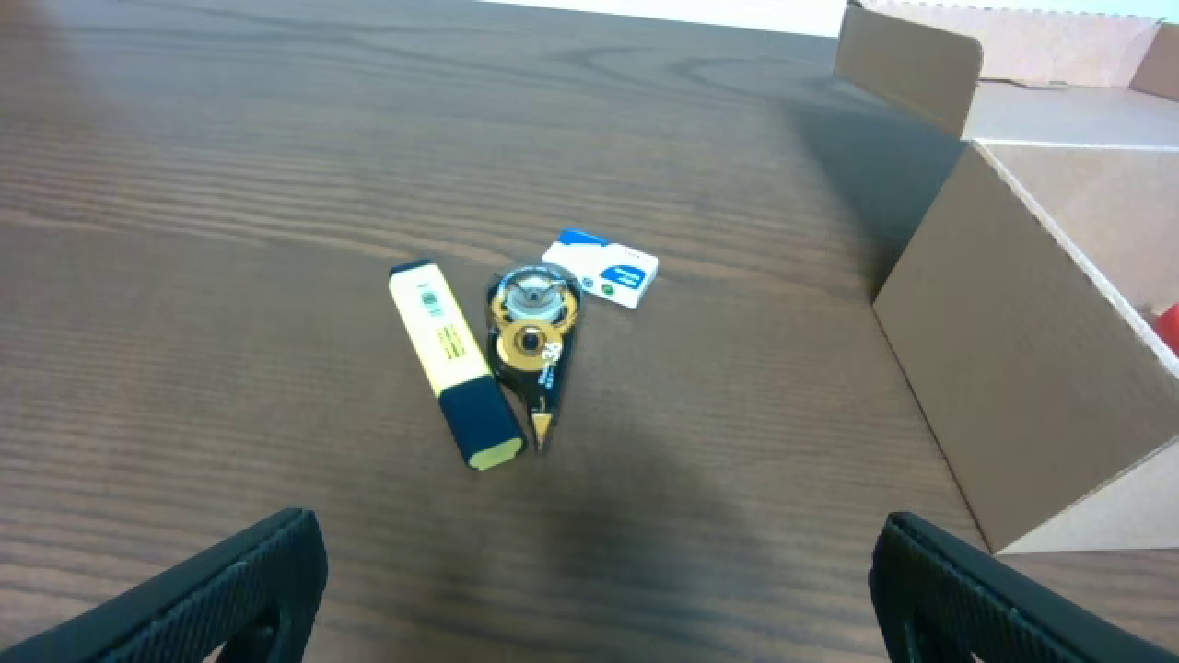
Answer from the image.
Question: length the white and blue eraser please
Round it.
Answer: 5 cm

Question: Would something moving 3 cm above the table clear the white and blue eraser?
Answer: yes

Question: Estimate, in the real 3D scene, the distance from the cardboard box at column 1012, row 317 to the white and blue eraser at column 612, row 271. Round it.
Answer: 17 cm

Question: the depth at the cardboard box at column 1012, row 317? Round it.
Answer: 22 cm

